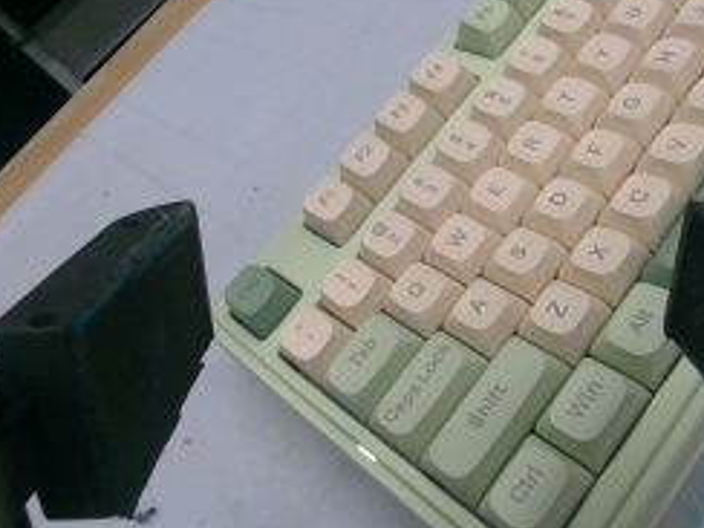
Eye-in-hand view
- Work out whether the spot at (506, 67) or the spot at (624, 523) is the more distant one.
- The spot at (506, 67)
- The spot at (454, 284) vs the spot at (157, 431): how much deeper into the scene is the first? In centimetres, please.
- About 8.7 cm
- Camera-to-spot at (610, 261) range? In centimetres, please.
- About 15.2 cm
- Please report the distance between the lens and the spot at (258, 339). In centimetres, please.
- About 19.7 cm
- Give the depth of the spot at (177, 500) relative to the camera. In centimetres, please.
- About 21.5 cm
